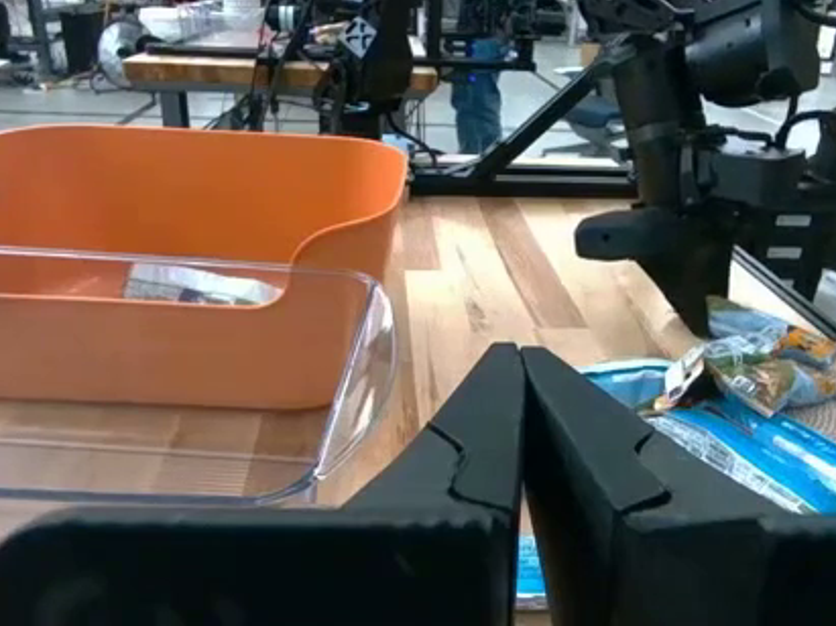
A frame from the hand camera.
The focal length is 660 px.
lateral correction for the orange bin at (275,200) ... left
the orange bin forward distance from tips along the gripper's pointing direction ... 40.0 cm
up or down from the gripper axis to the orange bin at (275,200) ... down
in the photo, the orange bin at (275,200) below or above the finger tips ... above
